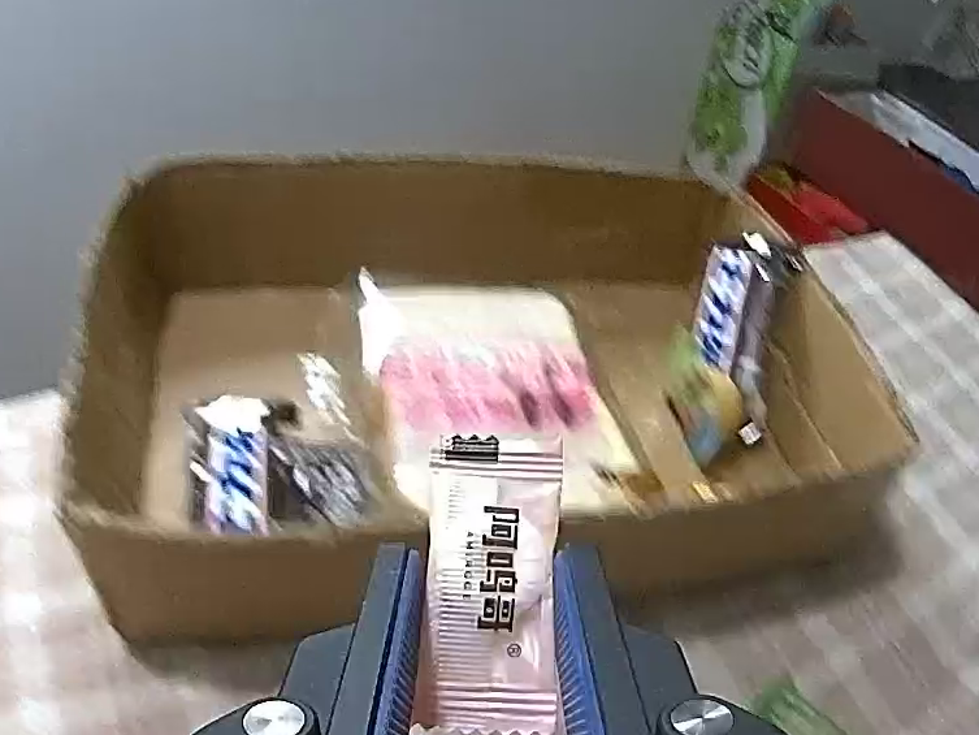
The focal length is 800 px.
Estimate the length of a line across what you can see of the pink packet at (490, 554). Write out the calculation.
Actual span ~ 4.8 cm
Edges: (486, 733), (493, 437)
Span in pixels = sqrt((493 - 486)**2 + (733 - 437)**2) = 296 px
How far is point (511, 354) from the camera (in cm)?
27.0
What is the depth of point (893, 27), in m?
1.026
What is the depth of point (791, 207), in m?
0.852
